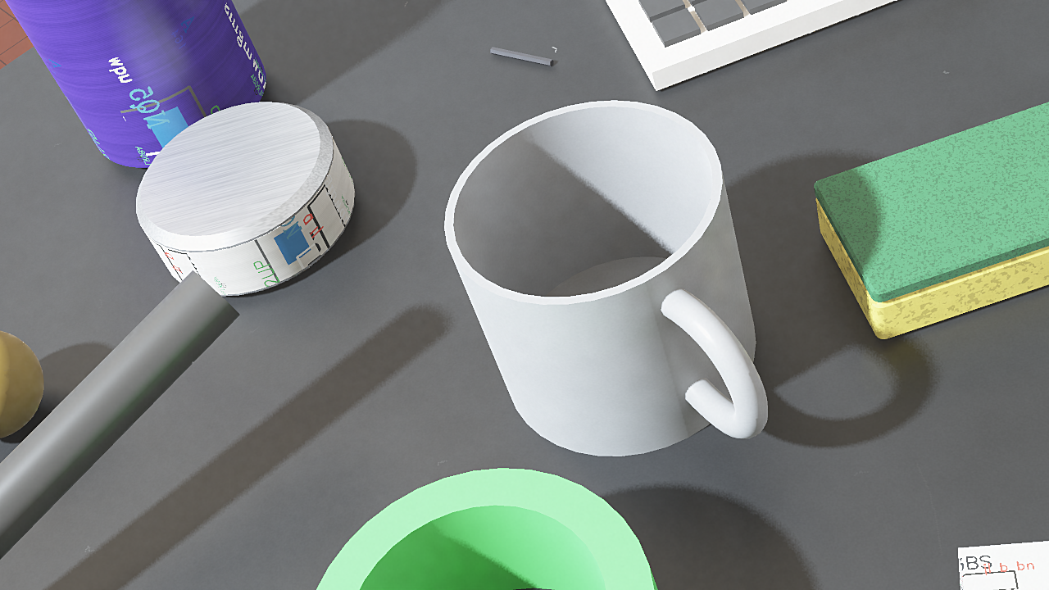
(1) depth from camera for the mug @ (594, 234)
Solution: 53.3 centimetres
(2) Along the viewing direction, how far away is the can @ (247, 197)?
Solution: 57.2 centimetres
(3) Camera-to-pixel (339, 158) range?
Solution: 59.3 centimetres
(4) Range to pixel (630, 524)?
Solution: 47.0 centimetres
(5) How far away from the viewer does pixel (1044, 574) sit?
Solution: 38.6 centimetres
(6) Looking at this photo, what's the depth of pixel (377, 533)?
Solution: 43.3 centimetres
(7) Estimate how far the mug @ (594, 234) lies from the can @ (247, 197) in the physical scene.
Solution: 14.1 centimetres
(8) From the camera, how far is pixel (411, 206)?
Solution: 59.8 centimetres
